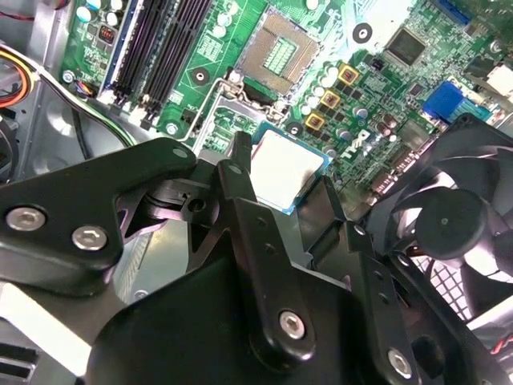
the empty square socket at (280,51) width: 38 mm
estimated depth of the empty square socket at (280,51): 200 mm
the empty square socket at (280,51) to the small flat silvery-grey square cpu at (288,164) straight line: 91 mm
